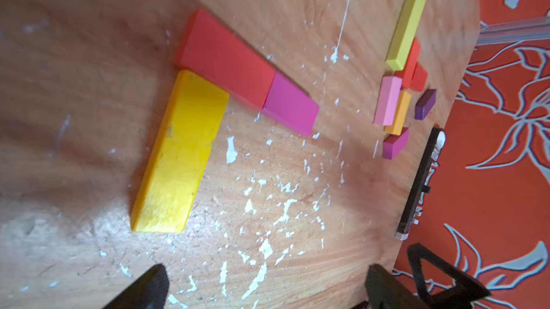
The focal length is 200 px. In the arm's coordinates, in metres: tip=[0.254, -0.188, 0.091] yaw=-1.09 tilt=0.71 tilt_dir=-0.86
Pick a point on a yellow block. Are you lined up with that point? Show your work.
Yellow block: at (179, 153)
Spot straight below the gripper: (200, 206)
Gap right in the picture ≈ -0.013 m
Gap up in the picture ≈ 0.044 m
Picture right, in the arm's axes = (cos(yaw), sin(yaw)) = (cos(-1.09), sin(-1.09)) = (0.462, -0.887)
Picture up, in the arm's axes = (-sin(yaw), cos(yaw)) = (0.887, 0.462)
Move = gap right · picture right + gap up · picture up = -0.013 · (0.462, -0.887) + 0.044 · (0.887, 0.462) = (0.033, 0.032) m
New position = tip + move = (0.254, -0.188) + (0.033, 0.032) = (0.287, -0.156) m
Length of the move = √(0.033² + 0.032²) = 0.046 m
Lined up (within 0.02 m)? 0.046 ≥ 0.02, so no
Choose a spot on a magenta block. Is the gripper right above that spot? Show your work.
Magenta block: at (289, 109)
Spot straight below the gripper: (200, 206)
Gap right in the picture ≈ 0.073 m
Gap up in the picture ≈ 0.062 m
Picture right, in the arm's axes = (cos(yaw), sin(yaw)) = (cos(-1.09), sin(-1.09)) = (0.462, -0.887)
Picture up, in the arm's axes = (-sin(yaw), cos(yaw)) = (0.887, 0.462)
Move = gap right · picture right + gap up · picture up = 0.073 · (0.462, -0.887) + 0.062 · (0.887, 0.462) = (0.089, -0.036) m
New position = tip + move = (0.254, -0.188) + (0.089, -0.036) = (0.343, -0.224) m
Length of the move = √(0.089² + (-0.036)²) = 0.096 m
Lined up (within 0.02 m)? 0.096 ≥ 0.02, so no
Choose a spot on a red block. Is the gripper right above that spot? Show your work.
Red block: at (226, 65)
Spot straight below the gripper: (200, 206)
Gap right in the picture ≈ 0.020 m
Gap up in the picture ≈ 0.090 m
Picture right, in the arm's axes = (cos(yaw), sin(yaw)) = (cos(-1.09), sin(-1.09)) = (0.462, -0.887)
Picture up, in the arm's axes = (-sin(yaw), cos(yaw)) = (0.887, 0.462)
Move = gap right · picture right + gap up · picture up = 0.020 · (0.462, -0.887) + 0.090 · (0.887, 0.462) = (0.089, 0.024) m
New position = tip + move = (0.254, -0.188) + (0.089, 0.024) = (0.343, -0.164) m
Length of the move = √(0.089² + 0.024²) = 0.092 m
Lined up (within 0.02 m)? 0.092 ≥ 0.02, so no
